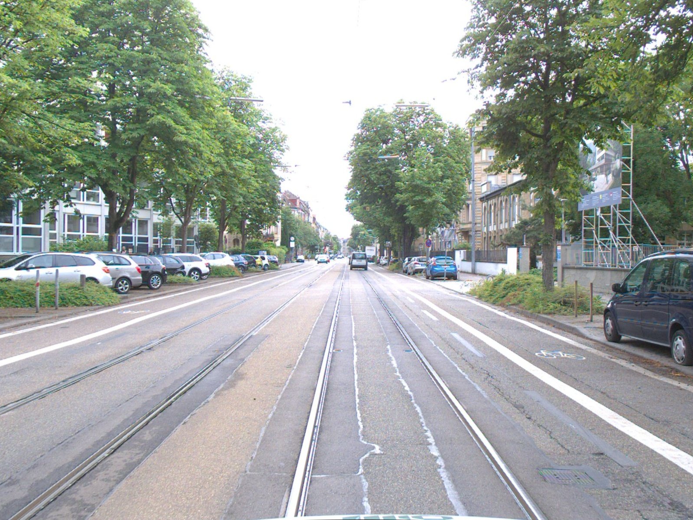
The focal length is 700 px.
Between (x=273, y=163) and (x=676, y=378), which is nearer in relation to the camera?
(x=676, y=378)

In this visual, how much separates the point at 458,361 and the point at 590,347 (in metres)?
3.73

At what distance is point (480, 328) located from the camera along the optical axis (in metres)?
15.4

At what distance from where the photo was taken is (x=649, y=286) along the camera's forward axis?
12317 mm

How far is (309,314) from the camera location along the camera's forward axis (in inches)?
713

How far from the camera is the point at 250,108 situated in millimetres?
55916

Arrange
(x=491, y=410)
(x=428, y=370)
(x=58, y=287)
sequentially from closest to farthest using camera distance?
(x=491, y=410), (x=428, y=370), (x=58, y=287)

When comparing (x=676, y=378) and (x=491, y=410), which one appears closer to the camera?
(x=491, y=410)

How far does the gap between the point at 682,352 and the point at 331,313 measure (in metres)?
9.33

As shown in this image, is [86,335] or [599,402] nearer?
[599,402]

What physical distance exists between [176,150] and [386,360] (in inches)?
852

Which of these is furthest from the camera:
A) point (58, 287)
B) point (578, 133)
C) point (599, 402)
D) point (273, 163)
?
point (273, 163)

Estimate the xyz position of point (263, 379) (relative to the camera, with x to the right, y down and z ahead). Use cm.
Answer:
(-104, 142, 875)

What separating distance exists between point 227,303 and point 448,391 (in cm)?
1522

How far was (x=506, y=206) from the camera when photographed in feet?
228

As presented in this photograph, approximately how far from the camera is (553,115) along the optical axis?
21.1m

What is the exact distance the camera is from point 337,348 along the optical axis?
38.2ft

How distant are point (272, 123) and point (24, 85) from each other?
42.1 metres

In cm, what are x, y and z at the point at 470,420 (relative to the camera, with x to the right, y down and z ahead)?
(116, 143, 653)

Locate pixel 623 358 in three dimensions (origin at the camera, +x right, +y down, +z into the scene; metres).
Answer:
(4.53, 1.53, 11.38)

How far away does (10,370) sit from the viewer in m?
9.58

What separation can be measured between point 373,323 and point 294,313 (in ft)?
10.1

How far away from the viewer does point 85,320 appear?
16.9 m
